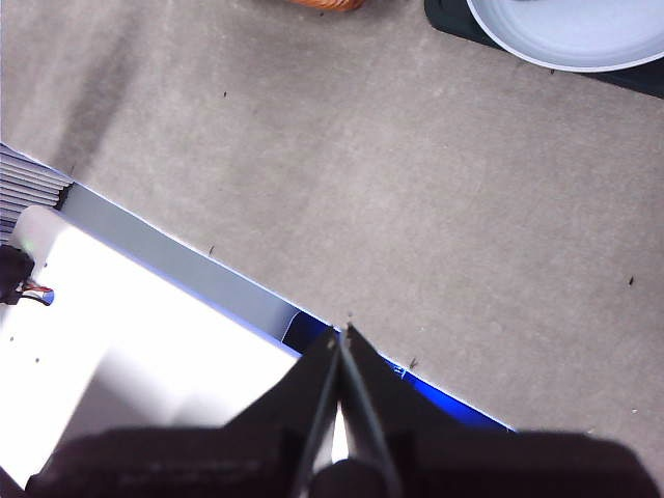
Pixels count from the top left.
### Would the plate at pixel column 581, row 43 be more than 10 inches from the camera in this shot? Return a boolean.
True

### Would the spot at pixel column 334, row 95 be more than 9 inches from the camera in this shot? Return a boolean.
True

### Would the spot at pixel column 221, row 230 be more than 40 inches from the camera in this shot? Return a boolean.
False

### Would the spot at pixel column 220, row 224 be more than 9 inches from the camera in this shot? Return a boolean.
True

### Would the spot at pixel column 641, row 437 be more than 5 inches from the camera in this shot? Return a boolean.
True

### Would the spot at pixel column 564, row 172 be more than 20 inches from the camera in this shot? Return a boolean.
False

